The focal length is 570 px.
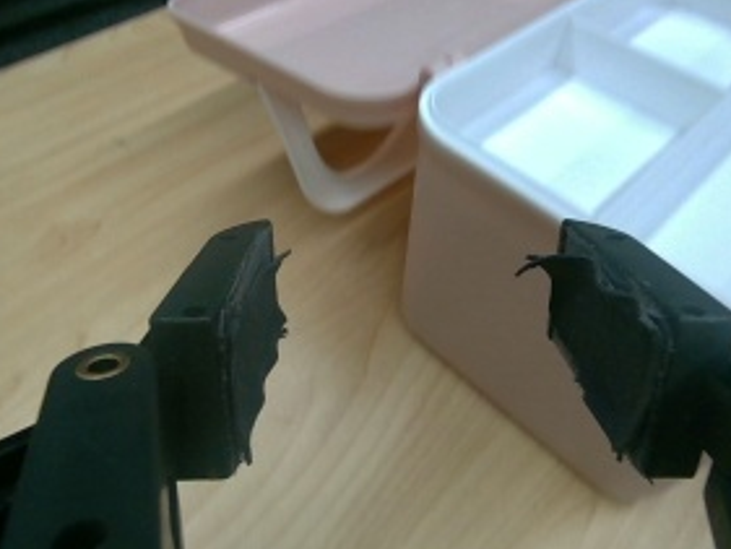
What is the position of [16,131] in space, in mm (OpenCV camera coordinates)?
(-231, -95, 378)

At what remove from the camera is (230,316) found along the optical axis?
0.078 meters

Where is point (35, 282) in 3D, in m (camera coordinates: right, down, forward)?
(-0.176, 0.004, 0.303)

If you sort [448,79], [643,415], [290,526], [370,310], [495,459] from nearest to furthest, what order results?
[643,415] → [448,79] → [290,526] → [495,459] → [370,310]

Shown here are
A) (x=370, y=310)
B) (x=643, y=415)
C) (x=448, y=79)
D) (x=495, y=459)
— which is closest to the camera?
(x=643, y=415)

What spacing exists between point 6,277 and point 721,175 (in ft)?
1.137

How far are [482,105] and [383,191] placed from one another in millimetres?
133

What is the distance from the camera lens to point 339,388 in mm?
270

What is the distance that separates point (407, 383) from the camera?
273 mm

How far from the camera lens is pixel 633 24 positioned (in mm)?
289

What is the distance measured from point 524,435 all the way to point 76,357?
226mm

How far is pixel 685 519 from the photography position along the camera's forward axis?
239 mm

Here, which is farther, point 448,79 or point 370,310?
point 370,310

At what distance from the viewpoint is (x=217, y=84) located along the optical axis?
0.418 metres

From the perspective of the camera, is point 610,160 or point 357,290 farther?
point 357,290

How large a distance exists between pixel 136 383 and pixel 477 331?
0.617ft

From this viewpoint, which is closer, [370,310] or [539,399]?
[539,399]

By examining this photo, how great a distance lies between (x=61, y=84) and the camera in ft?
1.348

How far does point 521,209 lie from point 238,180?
0.735ft

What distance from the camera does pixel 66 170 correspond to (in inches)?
14.04

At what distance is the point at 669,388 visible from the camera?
0.076m

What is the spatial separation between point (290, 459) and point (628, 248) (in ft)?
0.636

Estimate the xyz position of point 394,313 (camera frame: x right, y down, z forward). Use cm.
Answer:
(1.5, 2.1, 29.8)
